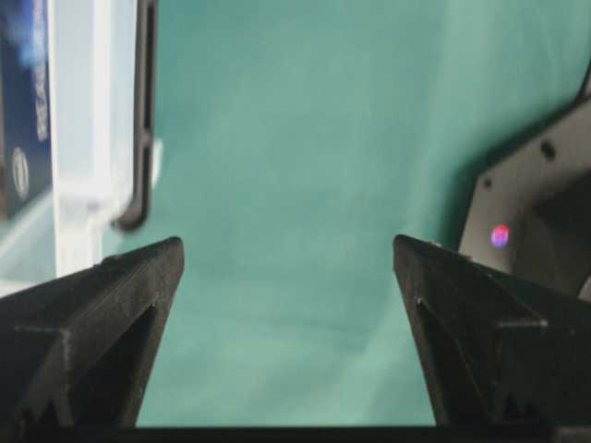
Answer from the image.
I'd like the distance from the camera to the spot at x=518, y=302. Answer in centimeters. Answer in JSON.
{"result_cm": 10.2}
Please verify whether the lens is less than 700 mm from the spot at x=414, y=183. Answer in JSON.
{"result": true}
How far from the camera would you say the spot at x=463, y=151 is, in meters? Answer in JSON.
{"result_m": 0.381}
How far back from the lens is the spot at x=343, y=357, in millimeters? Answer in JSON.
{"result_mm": 439}
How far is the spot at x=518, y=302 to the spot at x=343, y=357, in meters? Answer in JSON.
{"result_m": 0.347}
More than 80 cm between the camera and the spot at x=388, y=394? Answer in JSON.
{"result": false}
